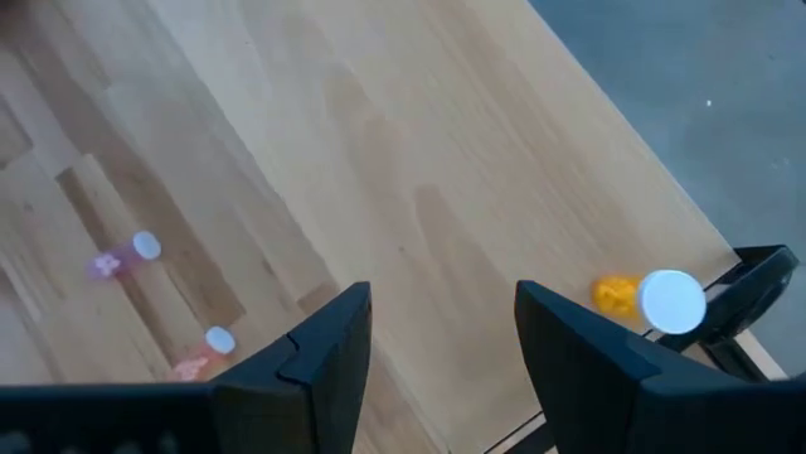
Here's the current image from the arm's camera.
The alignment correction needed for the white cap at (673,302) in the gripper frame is 9.9 centimetres right and 3.3 centimetres down.
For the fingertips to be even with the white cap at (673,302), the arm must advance 5.3 centimetres.
